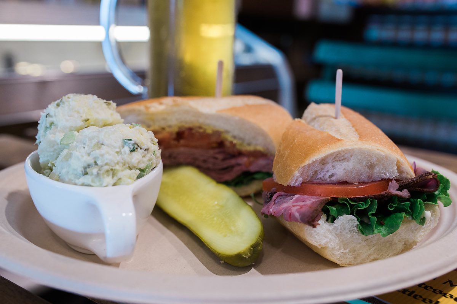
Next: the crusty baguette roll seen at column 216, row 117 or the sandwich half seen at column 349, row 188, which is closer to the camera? sandwich half
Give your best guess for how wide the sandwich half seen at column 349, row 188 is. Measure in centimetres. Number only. 7.7
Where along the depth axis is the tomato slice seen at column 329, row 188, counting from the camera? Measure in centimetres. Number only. 33.7
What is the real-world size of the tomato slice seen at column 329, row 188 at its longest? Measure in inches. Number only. 2.7
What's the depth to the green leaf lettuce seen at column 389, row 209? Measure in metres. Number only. 0.332
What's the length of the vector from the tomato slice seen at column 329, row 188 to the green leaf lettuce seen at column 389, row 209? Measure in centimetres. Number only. 3.4
